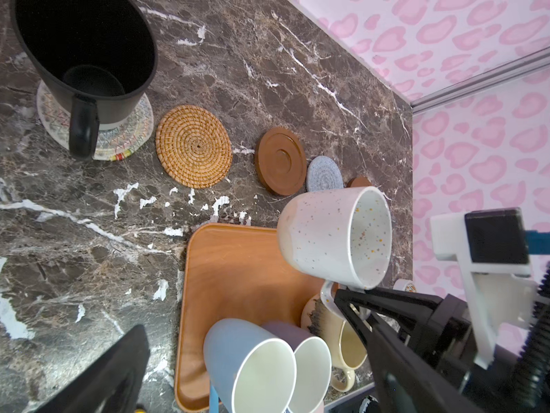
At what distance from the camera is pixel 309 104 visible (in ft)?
1.525

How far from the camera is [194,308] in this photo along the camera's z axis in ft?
0.961

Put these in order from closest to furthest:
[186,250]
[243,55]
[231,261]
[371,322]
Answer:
[371,322], [186,250], [231,261], [243,55]

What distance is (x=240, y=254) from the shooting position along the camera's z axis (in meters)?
0.342

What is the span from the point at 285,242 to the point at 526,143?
0.737 m

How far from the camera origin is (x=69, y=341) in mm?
216

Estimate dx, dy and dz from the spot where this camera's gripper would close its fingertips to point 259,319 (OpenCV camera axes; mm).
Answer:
(-19, 112, 261)

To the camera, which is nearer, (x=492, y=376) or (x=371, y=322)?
(x=492, y=376)

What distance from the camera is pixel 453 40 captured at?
1.888 ft

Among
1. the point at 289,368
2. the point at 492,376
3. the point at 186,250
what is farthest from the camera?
the point at 186,250

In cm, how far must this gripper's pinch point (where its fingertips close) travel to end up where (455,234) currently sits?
15.2

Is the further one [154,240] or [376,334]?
[154,240]

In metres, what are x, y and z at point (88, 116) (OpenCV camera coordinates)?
(-0.141, -0.064, 0.163)

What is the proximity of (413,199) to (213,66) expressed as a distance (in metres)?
0.736

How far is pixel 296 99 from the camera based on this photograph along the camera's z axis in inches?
17.38

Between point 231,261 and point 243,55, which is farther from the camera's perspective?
point 243,55

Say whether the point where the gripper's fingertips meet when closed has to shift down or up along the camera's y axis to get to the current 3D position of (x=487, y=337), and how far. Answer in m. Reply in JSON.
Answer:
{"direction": "down", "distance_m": 0.025}

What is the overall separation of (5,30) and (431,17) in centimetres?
70.7

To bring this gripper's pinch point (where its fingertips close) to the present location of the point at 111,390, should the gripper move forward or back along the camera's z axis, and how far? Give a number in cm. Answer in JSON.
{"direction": "back", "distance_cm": 2.8}

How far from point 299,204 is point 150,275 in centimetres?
19.3

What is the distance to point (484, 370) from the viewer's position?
0.511ft

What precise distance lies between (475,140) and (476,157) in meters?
0.046

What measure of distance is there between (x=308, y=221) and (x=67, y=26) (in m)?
0.266

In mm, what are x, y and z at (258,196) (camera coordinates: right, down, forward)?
(-29, -15, 372)

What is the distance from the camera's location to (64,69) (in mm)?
211

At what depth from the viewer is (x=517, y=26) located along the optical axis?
21.38 inches

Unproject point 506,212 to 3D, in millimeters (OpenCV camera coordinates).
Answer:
(139, 3, 152)
